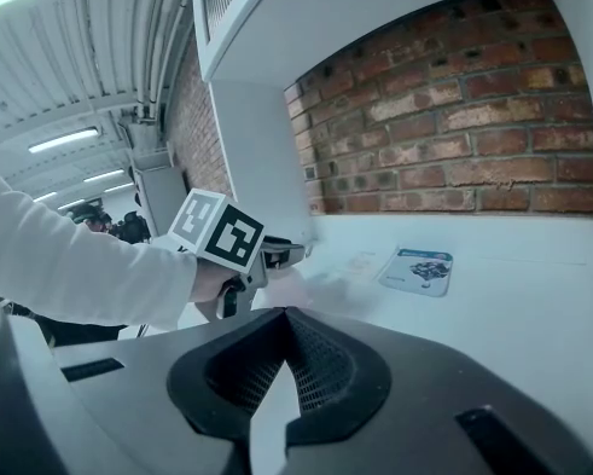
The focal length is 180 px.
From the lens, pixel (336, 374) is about 68 millimeters away.
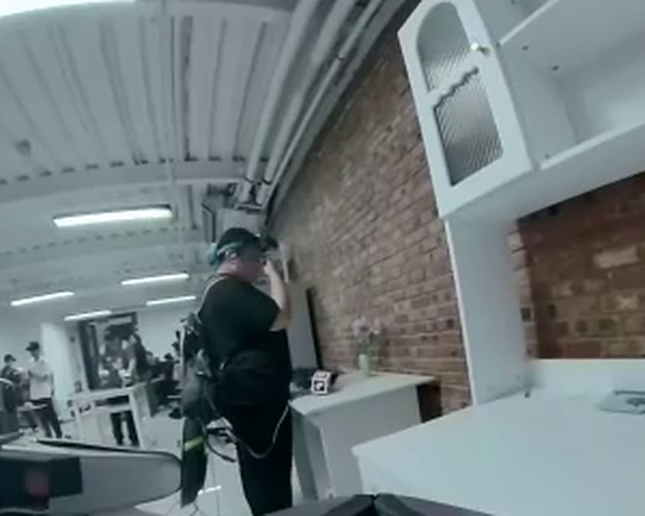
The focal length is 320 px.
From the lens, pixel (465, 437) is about 528 millimeters away.
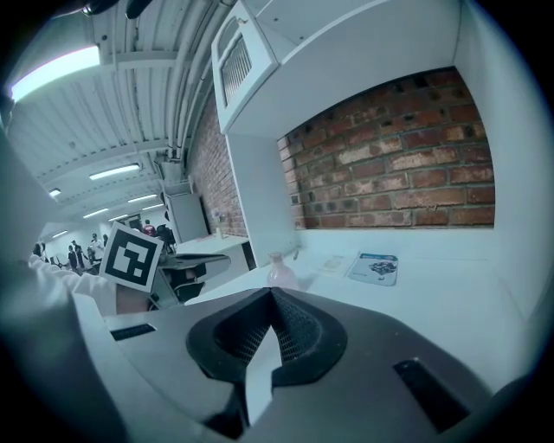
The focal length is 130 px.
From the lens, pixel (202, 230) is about 2114 millimeters away.
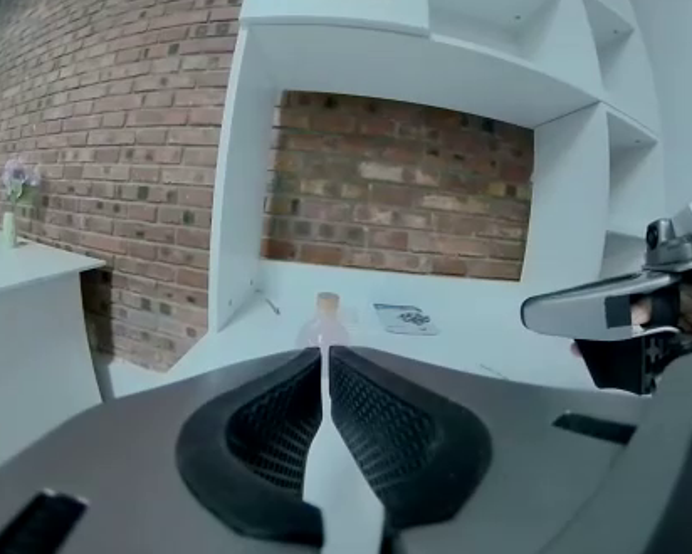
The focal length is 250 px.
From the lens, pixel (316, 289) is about 607 millimeters away.
